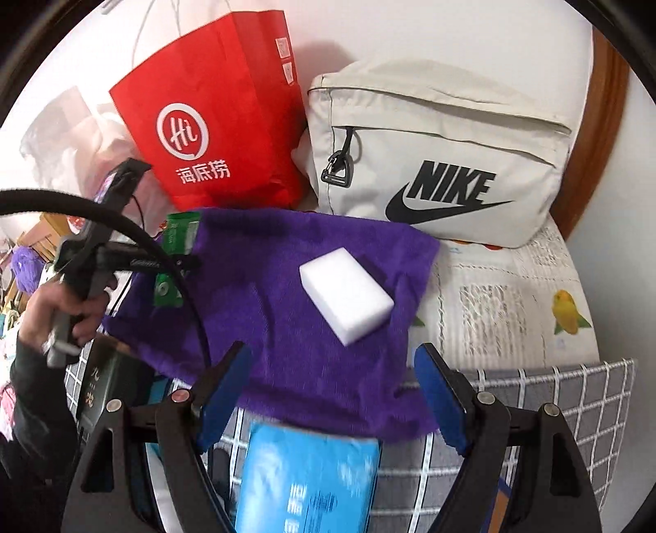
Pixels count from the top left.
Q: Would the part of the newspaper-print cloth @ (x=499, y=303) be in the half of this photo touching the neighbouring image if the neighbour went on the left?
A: no
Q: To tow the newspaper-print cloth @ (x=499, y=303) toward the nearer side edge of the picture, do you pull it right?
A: yes
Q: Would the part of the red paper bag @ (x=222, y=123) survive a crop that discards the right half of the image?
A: yes
